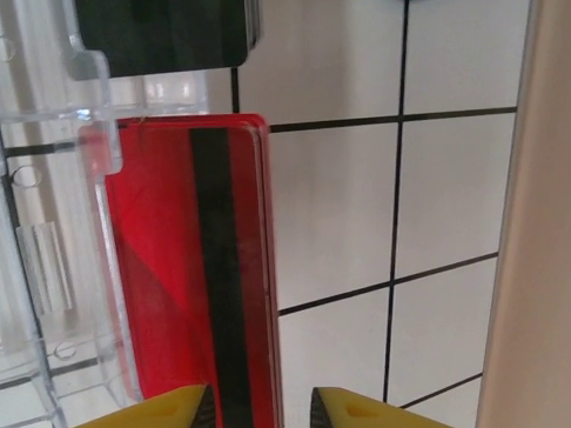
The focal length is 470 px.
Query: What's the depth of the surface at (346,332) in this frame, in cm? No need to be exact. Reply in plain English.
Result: About 28 centimeters from the camera.
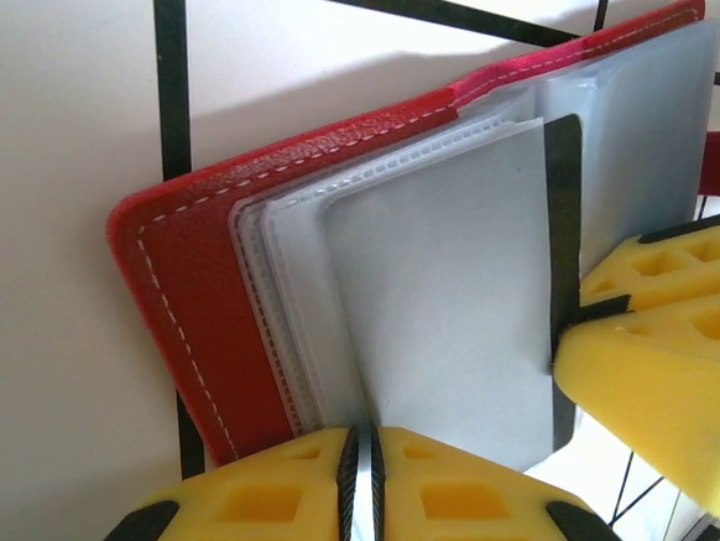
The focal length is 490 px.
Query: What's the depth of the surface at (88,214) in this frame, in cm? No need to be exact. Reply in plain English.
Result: About 6 centimeters from the camera.
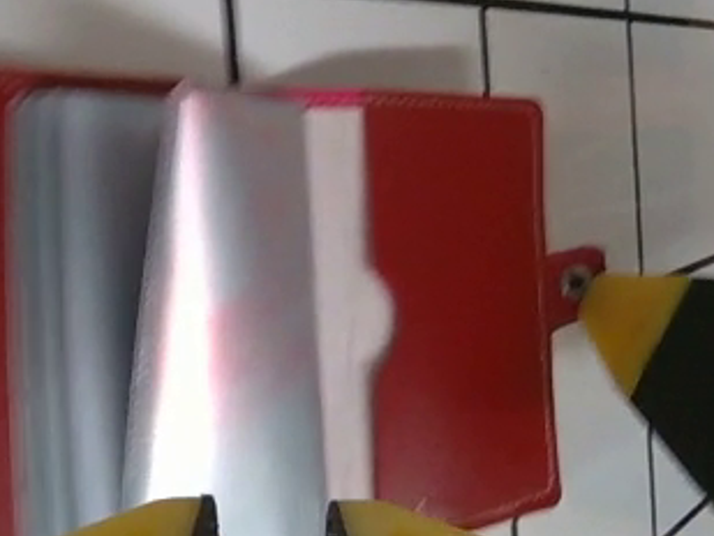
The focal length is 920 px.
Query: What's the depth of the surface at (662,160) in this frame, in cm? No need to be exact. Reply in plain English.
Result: About 36 centimeters from the camera.
